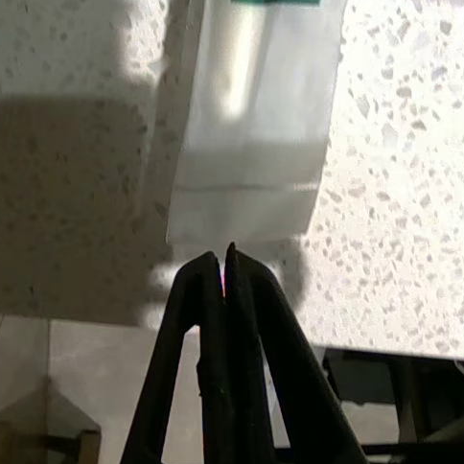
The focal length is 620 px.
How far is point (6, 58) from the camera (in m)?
0.189
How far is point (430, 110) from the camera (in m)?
0.198
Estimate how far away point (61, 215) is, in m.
0.215
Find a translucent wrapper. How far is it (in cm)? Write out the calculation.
Position in the image: (249, 170)
Edges: (193, 86), (331, 109)
Apparent span = √((331 − 193)² + (109 − 86)²) = 140 px
Physical span ≈ 3.5 cm
Depth = focal length × physical span ÷ apparent span = 620 × 3.5 ÷ 140 = 15.5 cm
